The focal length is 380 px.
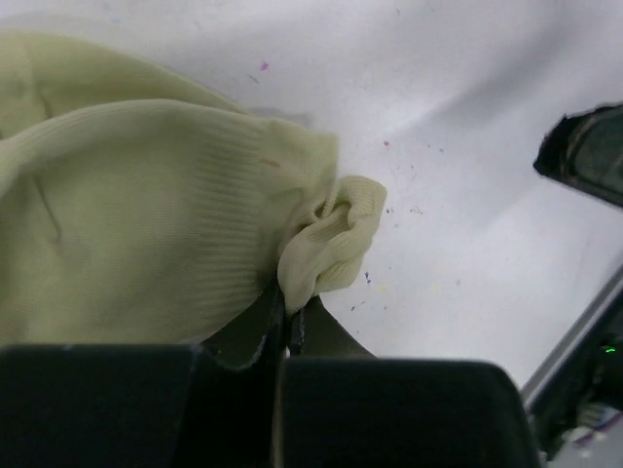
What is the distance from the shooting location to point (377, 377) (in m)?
0.032

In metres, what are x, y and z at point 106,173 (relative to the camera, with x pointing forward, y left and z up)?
(0.106, 0.057, 0.018)

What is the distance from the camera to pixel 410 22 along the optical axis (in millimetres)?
171

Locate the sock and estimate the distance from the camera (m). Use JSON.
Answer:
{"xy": [146, 223], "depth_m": 0.115}

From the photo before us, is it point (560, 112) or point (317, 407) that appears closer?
point (317, 407)

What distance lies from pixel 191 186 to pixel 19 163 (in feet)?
0.149

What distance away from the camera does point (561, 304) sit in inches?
12.70

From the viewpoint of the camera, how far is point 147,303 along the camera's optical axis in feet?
0.389

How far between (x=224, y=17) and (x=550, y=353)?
1.178 feet

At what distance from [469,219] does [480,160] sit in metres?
0.035

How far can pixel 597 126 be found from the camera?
84 millimetres

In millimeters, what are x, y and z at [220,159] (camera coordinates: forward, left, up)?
(126, 30, 25)

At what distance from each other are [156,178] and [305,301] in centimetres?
5.8

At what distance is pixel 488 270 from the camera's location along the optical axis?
9.65 inches

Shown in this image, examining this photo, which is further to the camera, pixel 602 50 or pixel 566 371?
pixel 566 371

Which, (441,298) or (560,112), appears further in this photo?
(560,112)

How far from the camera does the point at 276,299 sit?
112mm

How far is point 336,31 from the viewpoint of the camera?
15.0 centimetres
